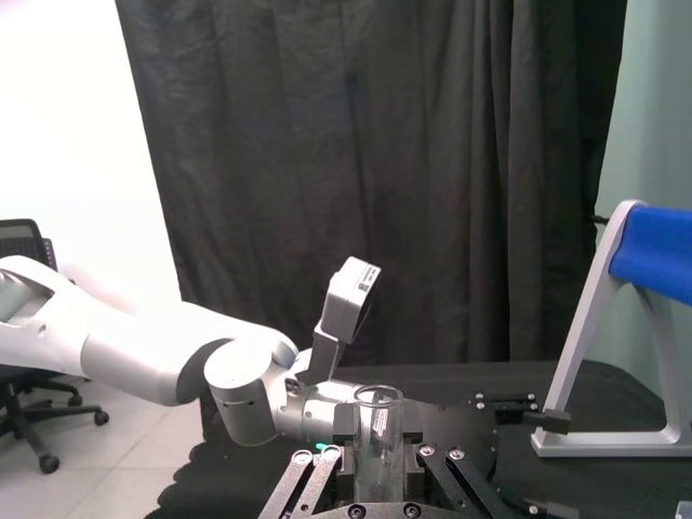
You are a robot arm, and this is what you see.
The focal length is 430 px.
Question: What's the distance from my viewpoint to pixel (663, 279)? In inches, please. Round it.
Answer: 14 inches

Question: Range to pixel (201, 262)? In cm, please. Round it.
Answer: 136 centimetres

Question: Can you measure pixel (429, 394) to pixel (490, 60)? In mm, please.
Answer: 702 millimetres

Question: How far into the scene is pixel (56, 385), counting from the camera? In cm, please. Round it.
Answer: 214 centimetres

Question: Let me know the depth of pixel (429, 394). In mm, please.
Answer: 619 millimetres

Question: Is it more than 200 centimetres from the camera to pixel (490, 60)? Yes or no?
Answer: No

